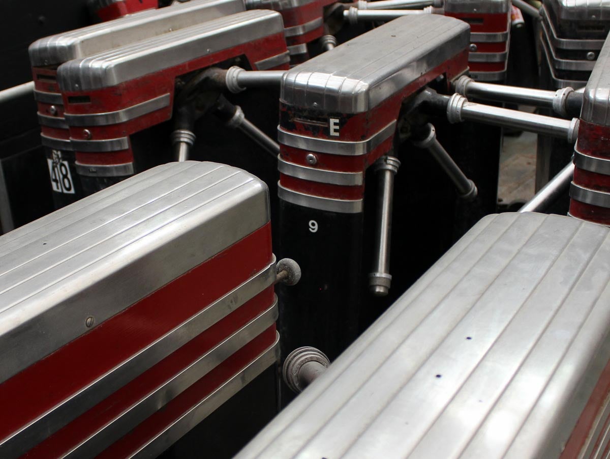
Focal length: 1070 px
The object referred to as the white painted number @ 60,174 is roughly 0.11 meters long.
The camera is separated from the metal cylinder fitting @ 383,226 by 2.36 meters.
From the viewpoint of this photo, the white painted number @ 60,174 is 2.72 meters away.
The distance from the camera to the chrome pipe rail @ 510,119 comes out to 2.41 meters.
